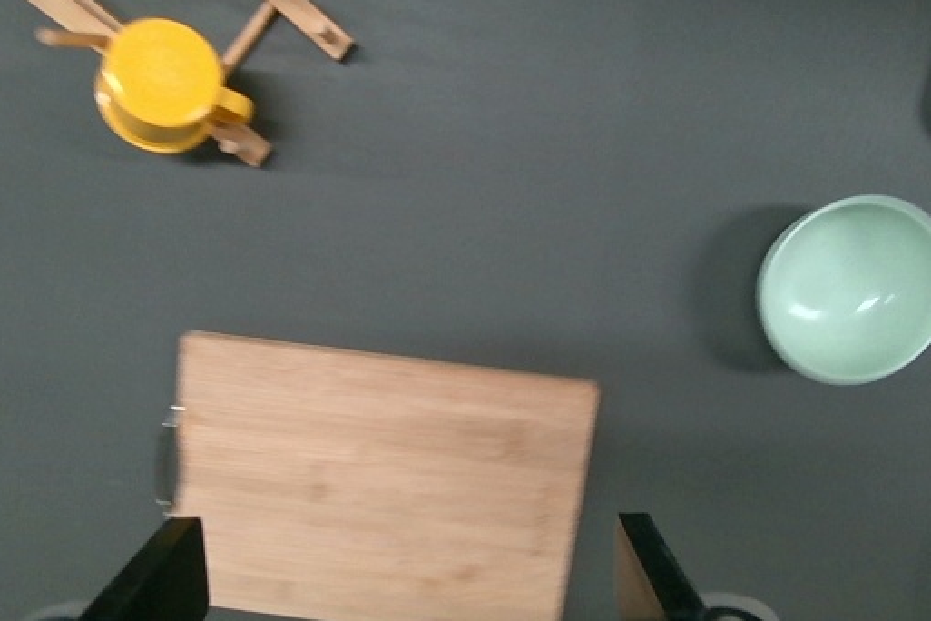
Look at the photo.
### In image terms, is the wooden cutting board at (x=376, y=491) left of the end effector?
yes

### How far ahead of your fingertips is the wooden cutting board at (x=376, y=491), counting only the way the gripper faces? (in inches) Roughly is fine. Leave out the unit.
16

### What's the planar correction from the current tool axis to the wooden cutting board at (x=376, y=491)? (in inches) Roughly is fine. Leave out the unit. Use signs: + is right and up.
[-2, -5]

